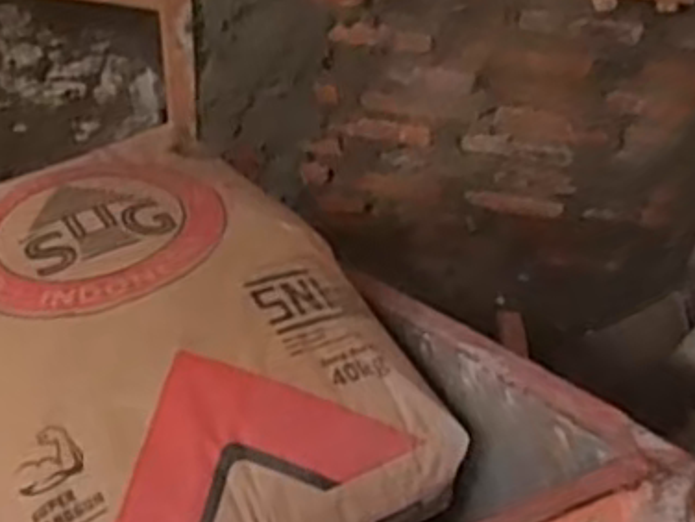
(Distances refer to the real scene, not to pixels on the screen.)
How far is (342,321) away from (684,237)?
95.0 cm

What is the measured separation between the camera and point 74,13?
6.902ft

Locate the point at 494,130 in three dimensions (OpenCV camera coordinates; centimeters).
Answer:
(21.8, -19.3, 158.3)

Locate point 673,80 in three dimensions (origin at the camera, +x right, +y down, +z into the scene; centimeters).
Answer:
(45.0, -24.9, 147.0)

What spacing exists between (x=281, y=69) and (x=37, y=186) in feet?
1.87

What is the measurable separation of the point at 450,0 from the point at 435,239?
0.51m

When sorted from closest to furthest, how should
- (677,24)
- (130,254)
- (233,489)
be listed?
(233,489), (130,254), (677,24)

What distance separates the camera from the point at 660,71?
146.4 cm

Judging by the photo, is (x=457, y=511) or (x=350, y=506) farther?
(x=457, y=511)

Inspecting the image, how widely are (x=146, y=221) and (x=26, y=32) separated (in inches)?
49.51

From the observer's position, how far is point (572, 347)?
175.6 centimetres

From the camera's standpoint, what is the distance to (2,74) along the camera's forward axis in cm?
199.0

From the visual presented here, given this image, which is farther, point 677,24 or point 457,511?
point 677,24

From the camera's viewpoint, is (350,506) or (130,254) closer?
(350,506)

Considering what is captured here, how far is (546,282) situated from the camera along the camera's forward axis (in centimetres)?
183.2

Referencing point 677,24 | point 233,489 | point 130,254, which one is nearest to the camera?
point 233,489

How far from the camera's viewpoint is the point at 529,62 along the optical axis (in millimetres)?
1479

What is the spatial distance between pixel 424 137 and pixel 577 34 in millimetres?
290

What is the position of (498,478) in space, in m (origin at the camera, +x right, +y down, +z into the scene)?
(0.124, 0.178, 0.902)

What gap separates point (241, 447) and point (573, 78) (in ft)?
2.85

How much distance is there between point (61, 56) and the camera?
203.9 cm

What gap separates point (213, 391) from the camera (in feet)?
2.77

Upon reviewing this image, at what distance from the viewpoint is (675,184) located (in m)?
1.62
